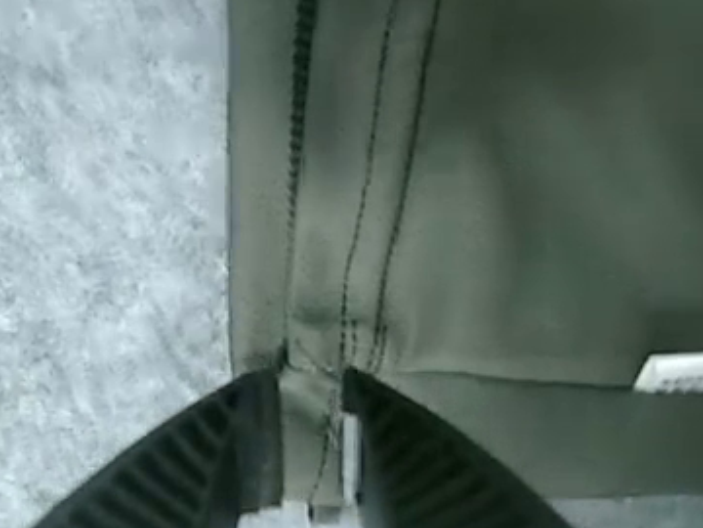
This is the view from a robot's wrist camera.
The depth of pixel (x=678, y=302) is 17.1 centimeters.
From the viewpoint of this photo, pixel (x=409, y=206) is 15.7 centimeters away.
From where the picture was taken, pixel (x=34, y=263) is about 16.8 centimeters away.
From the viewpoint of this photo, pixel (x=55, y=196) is 16.2 centimeters away.
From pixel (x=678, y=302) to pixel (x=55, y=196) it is 11.9 centimeters.
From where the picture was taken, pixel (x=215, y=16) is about 14.8 centimeters away.
